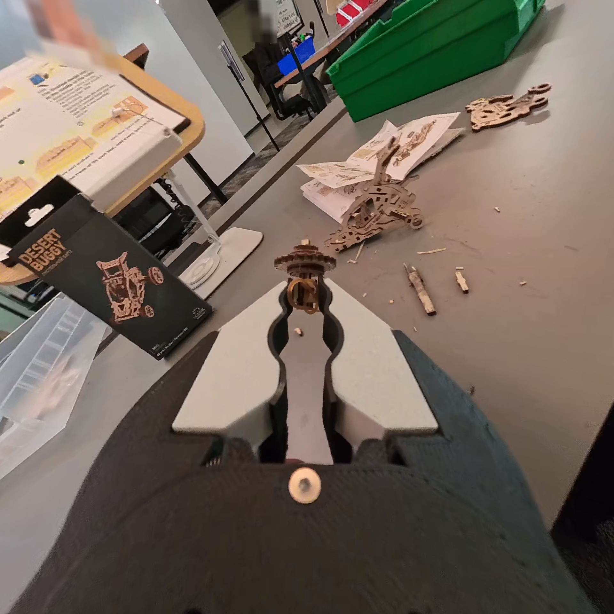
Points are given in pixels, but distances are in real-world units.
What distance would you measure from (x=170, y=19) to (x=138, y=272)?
6058 mm

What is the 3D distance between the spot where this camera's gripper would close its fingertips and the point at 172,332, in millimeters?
248

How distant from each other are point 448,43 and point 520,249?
388 millimetres

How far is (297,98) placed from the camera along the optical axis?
2.644m

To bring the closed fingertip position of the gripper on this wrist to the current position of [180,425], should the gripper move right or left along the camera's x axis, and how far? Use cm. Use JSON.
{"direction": "left", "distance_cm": 3.1}

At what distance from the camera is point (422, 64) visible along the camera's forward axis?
40.2 centimetres

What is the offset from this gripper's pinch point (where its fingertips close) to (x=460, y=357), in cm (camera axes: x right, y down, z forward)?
(9.2, 4.6, 0.2)

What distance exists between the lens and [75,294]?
0.925ft

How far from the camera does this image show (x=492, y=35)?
13.29 inches

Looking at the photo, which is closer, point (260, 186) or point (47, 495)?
point (47, 495)

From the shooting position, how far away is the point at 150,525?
0.044 metres

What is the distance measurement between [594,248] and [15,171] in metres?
0.566

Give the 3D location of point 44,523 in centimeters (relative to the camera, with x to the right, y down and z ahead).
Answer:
(-26.3, 21.8, 25.8)

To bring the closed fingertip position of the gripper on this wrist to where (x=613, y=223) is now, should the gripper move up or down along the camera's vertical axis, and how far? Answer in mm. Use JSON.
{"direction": "up", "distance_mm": 35}

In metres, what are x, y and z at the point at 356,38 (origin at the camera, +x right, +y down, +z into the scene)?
(0.394, -2.132, 2.044)

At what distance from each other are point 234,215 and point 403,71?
0.402 metres

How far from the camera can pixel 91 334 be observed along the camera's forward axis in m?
0.515

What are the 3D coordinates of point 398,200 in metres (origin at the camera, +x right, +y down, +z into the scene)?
(0.085, -0.099, 0.239)

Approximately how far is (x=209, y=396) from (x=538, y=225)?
0.764 ft

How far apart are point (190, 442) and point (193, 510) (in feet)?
0.054

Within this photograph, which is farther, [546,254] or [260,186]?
[260,186]

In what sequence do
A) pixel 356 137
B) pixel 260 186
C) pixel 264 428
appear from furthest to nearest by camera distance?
pixel 260 186 > pixel 356 137 > pixel 264 428

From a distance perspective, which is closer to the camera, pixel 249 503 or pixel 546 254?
pixel 249 503

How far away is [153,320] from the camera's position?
0.315 meters

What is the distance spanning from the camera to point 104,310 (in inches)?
11.61

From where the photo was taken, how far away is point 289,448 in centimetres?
17.4

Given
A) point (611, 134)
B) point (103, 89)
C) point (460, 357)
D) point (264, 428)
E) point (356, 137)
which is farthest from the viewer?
point (356, 137)
